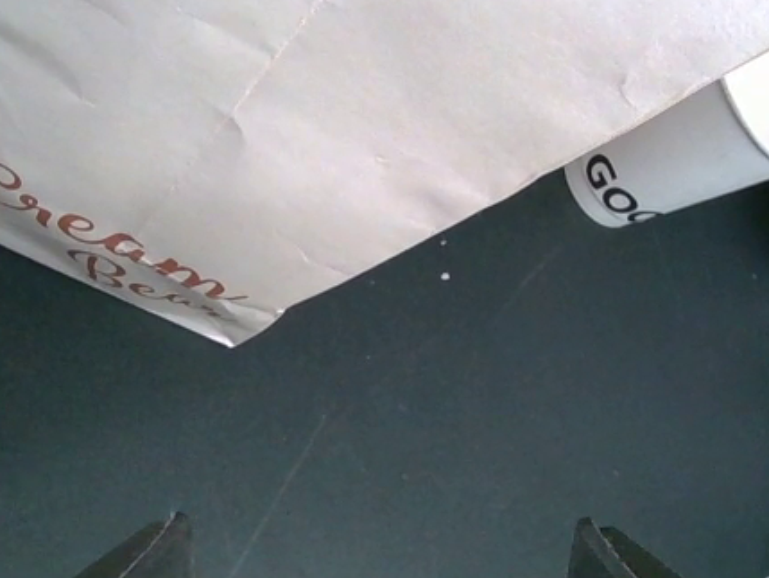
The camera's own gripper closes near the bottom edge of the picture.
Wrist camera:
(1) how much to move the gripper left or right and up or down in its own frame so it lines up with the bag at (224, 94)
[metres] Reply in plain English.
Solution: The gripper should go 0.032 m to the left and 0.051 m up.
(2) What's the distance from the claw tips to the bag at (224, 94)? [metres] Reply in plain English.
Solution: The fingertips are 0.094 m from the bag.
